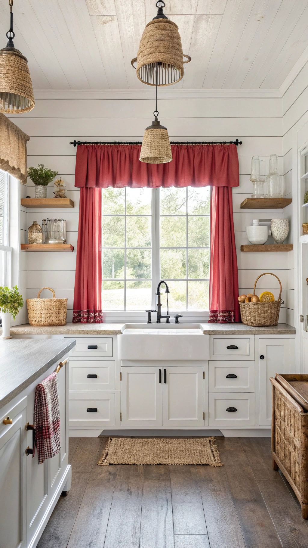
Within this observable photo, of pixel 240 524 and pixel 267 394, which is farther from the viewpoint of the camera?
pixel 267 394

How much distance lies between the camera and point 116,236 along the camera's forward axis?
3793mm

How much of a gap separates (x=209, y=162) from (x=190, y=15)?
4.24 ft

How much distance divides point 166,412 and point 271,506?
45.1 inches

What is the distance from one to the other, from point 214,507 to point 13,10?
130 inches

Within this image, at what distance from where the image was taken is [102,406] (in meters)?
3.24

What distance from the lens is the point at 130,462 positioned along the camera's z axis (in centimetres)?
279

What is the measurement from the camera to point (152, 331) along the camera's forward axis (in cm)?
360

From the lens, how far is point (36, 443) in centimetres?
180

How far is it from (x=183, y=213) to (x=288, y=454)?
2265 mm

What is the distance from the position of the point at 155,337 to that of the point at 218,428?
94 cm

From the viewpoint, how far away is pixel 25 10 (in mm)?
2520

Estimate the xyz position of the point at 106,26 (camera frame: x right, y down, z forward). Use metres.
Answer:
(-0.33, -1.73, 2.71)

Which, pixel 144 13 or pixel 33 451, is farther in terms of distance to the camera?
pixel 144 13

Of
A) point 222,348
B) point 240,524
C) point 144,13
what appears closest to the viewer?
point 240,524

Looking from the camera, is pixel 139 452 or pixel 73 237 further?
pixel 73 237

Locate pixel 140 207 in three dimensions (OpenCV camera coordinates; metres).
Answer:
(-0.13, -0.65, 3.79)

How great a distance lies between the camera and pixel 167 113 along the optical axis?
146 inches

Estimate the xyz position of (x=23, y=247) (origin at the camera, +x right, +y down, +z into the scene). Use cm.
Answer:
(-119, -24, 352)

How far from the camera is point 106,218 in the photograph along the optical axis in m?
3.79

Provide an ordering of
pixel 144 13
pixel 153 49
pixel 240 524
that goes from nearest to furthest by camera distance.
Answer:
pixel 153 49, pixel 240 524, pixel 144 13

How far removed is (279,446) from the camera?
8.37 feet

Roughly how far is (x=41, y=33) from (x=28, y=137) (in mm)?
930
